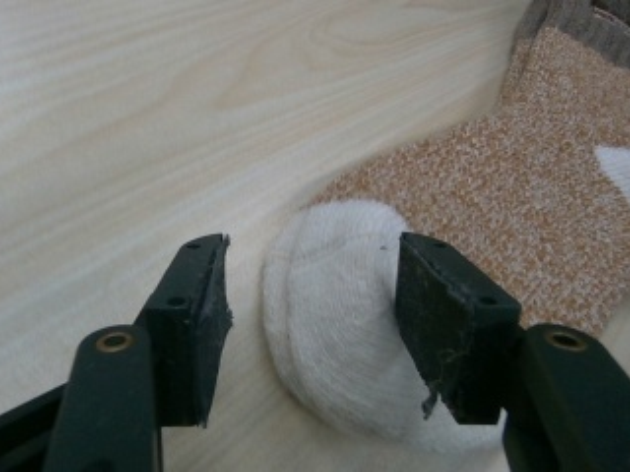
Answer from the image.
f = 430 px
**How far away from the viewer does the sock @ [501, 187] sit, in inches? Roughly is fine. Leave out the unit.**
8

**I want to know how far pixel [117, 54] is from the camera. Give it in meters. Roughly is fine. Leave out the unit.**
0.17

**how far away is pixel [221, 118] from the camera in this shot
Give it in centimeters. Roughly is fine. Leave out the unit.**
17

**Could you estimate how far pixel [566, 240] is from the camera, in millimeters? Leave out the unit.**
191

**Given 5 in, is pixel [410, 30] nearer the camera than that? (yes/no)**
no

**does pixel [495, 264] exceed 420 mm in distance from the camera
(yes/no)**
no

